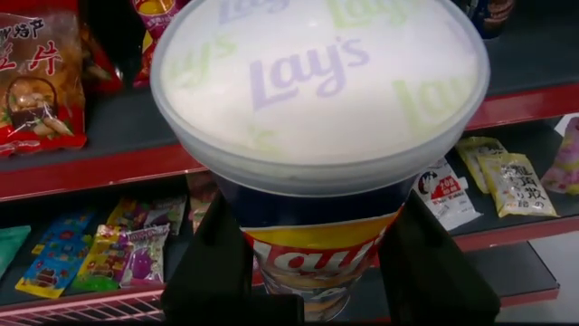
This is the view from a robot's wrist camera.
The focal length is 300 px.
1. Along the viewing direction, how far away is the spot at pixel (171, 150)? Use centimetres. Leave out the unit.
37.4
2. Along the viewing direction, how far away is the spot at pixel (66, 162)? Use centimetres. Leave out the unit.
38.0
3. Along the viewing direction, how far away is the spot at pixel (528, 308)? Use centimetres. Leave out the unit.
100.6
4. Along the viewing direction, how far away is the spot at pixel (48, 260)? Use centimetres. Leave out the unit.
75.2
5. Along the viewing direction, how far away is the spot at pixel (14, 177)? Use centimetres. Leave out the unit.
38.5
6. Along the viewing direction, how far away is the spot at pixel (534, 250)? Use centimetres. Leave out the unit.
103.3
